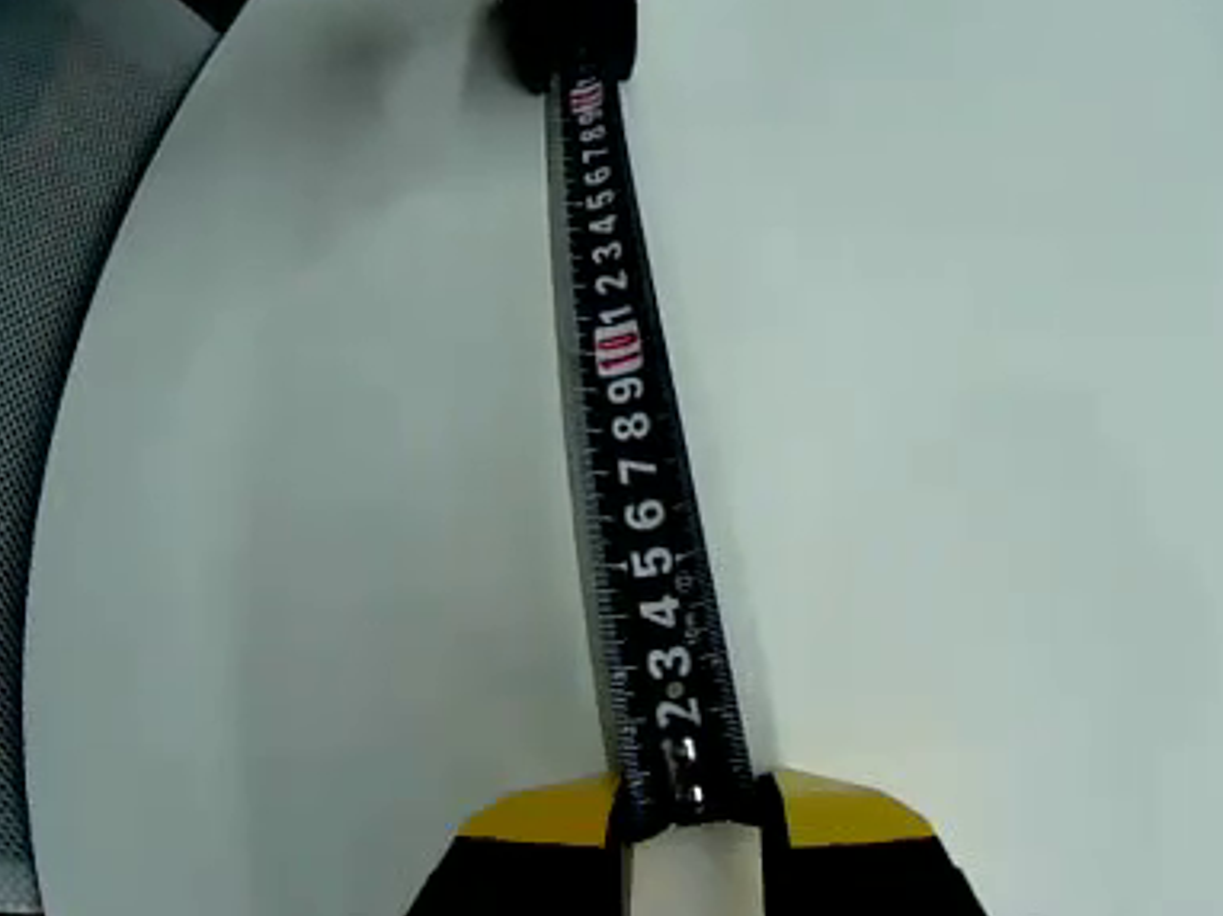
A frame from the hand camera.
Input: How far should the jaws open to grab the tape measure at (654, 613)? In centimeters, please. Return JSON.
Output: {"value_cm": 2.3}
